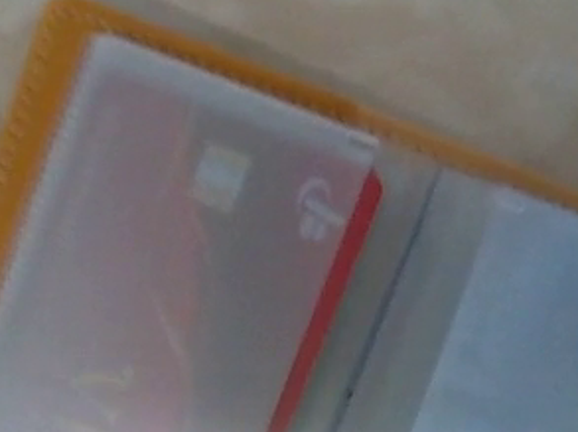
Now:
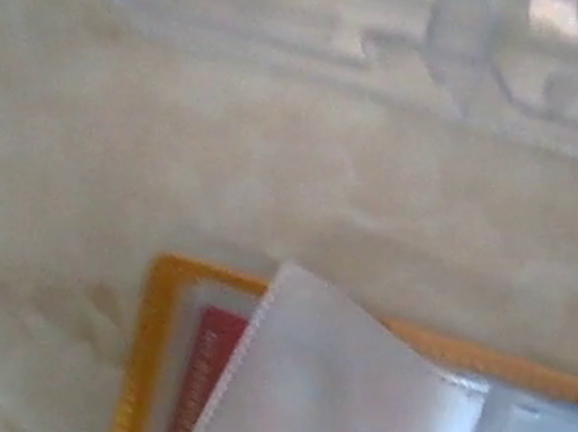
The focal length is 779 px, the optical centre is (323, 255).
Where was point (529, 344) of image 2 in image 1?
[523, 150]
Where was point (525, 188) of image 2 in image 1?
out of view
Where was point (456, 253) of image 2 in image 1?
[452, 39]
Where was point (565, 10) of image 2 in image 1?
out of view
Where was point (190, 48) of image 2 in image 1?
out of view
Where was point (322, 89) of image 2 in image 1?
out of view
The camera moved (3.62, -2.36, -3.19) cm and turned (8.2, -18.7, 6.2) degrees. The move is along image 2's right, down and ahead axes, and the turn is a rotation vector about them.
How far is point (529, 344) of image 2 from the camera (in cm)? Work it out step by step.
Match in image 1: (523, 150)
Lens distortion: small
Without the rotation = (523, 150) rotated by (-8.2, 18.7, -6.2) degrees = (817, 217)
Parallax in x = 817 - 529 = 288 px
Pixels from centre = 817 - 323 = 494 px
Depth = (focal length × move right - pixels from centre × move ahead) / parallax = (779 × 3.62 - 494 × (-3.19)) / 288 = (2819.98 - (-1575.86)) / 288 = 4395.84 / 288 = 15.3 cm
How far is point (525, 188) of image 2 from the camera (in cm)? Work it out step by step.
Match in image 1: out of view, so can't triangulate
Depth by eye ≈ 15.6 cm
